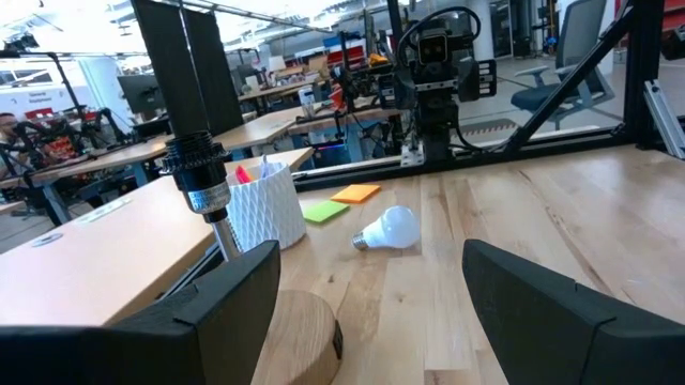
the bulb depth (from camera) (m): 0.454
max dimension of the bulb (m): 0.075
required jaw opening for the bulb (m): 0.046
